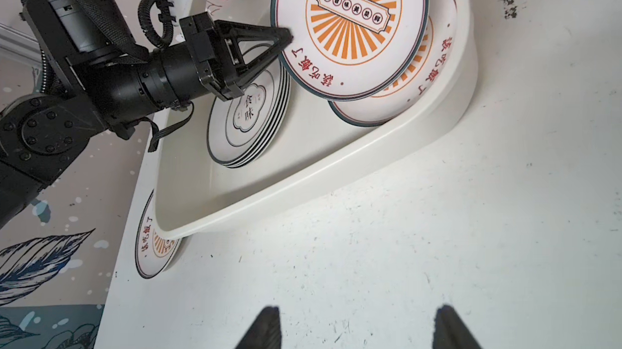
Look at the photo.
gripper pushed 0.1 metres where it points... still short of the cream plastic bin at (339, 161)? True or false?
True.
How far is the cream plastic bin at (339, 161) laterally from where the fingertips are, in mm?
left: 10
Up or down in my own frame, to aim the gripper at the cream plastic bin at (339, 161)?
down
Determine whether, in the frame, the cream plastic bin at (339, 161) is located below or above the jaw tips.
Above.
